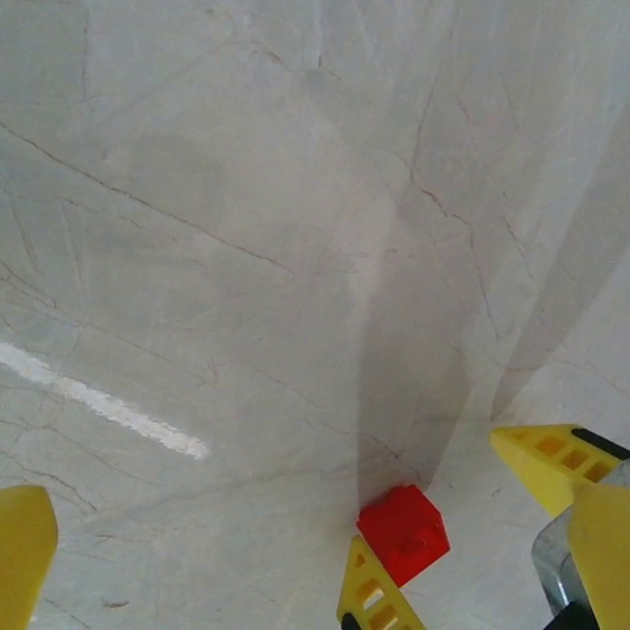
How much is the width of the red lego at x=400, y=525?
Around 3.2 centimetres
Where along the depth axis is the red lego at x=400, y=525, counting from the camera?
Around 21.5 centimetres
